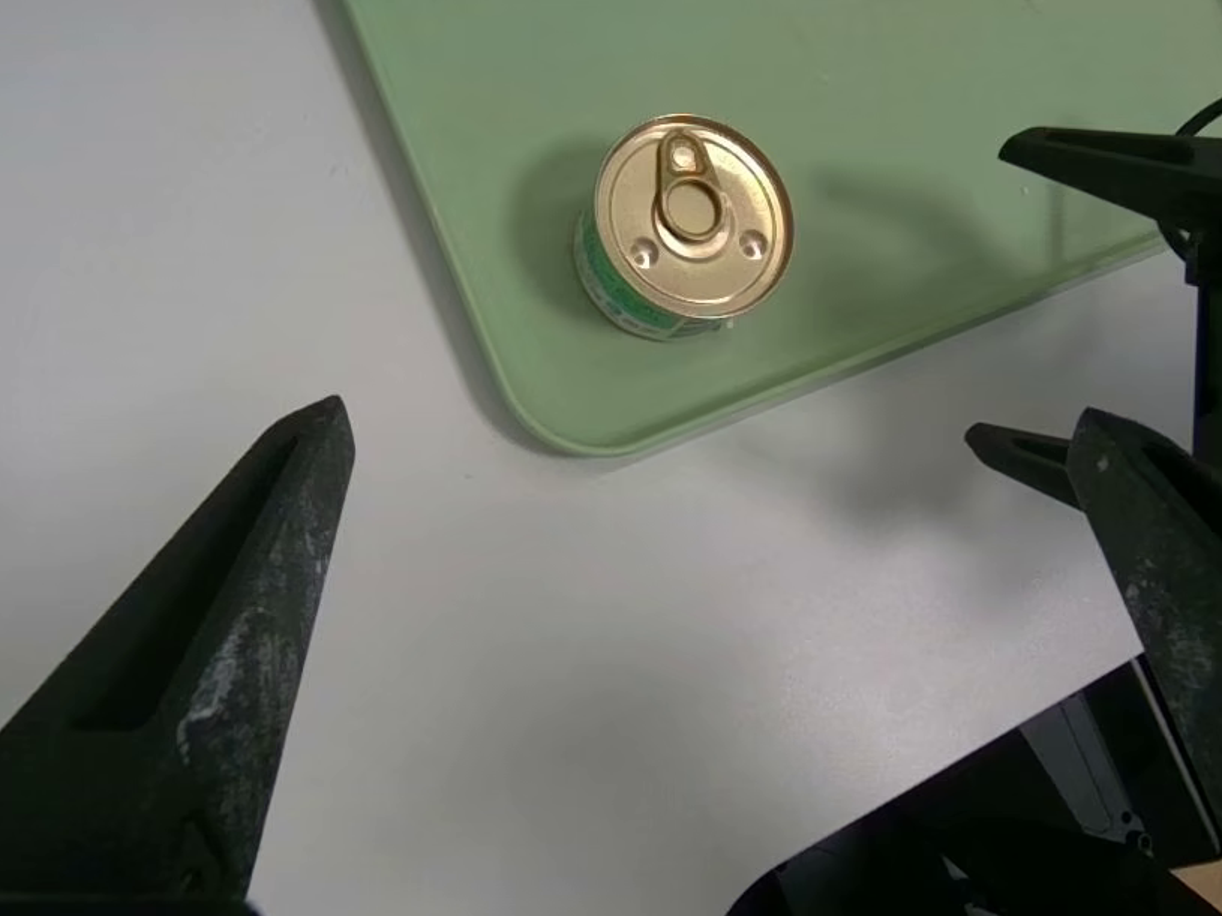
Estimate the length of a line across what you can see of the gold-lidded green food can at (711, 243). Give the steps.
Physical span ≈ 6.4 cm
Edges: (593, 192), (782, 274)
Span in the image = sqrt((782 - 593)^2 + (274 - 192)^2) = 206 px
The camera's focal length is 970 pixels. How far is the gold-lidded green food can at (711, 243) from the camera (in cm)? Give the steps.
Distance = focal length * physical span / span in the image = 970 * 6.4 / 206 = 30.1 cm
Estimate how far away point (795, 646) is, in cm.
32.6
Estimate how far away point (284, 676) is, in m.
0.10
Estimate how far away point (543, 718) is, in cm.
29.9
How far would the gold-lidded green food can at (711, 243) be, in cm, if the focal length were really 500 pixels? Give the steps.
Distance = focal length * physical span / span in the image = 500 * 6.4 / 206 = 15.5 cm
